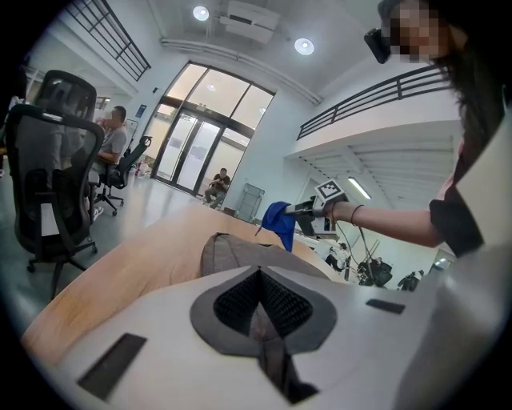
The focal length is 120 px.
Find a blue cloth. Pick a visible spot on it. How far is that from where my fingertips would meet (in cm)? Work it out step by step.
Where the fingertips would meet: at (265, 261), depth ≈ 11.0 cm
Blue cloth: at (278, 223), depth ≈ 40.6 cm
Forward = object depth - fingertip depth = 40.6 - 11.0 = 29.6 cm
Right of the fingertips ≈ 6.2 cm
Down from the fingertips ≈ 0.4 cm
Distance = sqrt(forward^2 + right^2 + down^2) = sqrt(29.6^2 + 6.2^2 + 0.4^2) = 30.2 cm
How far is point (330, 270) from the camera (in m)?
0.68
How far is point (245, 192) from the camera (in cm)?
368.1
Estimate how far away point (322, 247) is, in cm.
411.4
